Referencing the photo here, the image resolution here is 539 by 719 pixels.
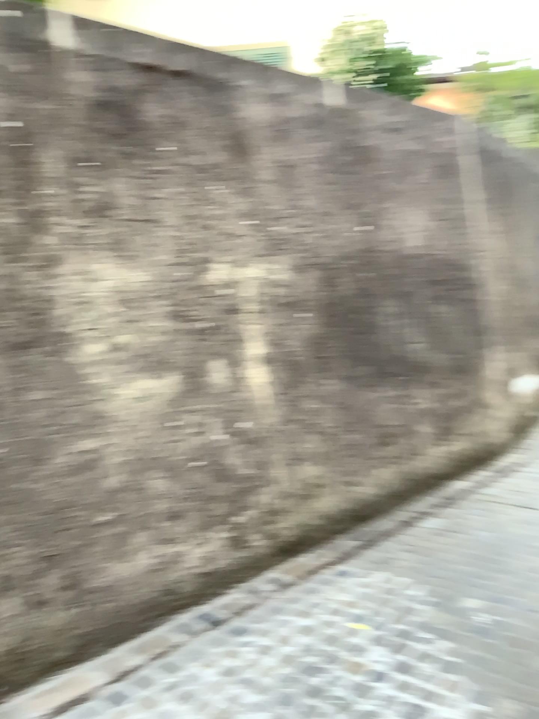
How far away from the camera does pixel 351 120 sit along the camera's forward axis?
12.6ft

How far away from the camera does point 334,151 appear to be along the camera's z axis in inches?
146

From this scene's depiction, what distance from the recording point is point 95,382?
2.45 meters

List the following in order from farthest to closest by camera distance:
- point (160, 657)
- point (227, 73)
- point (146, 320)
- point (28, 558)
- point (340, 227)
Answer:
1. point (340, 227)
2. point (227, 73)
3. point (146, 320)
4. point (160, 657)
5. point (28, 558)

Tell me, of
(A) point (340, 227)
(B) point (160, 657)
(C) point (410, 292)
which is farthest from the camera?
(C) point (410, 292)

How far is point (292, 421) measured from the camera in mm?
3301

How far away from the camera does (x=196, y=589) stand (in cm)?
276

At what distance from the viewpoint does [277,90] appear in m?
3.31

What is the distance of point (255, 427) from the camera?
310 centimetres

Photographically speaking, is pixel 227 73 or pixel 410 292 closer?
pixel 227 73

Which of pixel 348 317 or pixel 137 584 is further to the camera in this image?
pixel 348 317

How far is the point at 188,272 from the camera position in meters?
2.84

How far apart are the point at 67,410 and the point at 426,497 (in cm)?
263

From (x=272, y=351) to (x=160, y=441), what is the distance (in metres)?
0.85

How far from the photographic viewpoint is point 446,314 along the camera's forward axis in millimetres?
4664

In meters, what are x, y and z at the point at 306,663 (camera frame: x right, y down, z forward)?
(0.14, 1.18, 2.32)

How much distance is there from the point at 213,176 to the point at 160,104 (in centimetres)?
41

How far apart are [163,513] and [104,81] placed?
6.15 ft

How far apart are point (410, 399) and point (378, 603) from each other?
1.74 meters

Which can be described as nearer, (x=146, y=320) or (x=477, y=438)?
(x=146, y=320)

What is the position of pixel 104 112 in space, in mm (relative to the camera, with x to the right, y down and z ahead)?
(-703, -1033, 2543)

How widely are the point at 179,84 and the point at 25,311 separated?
135 centimetres

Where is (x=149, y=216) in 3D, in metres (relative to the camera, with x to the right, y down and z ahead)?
(-0.54, -0.63, 2.69)
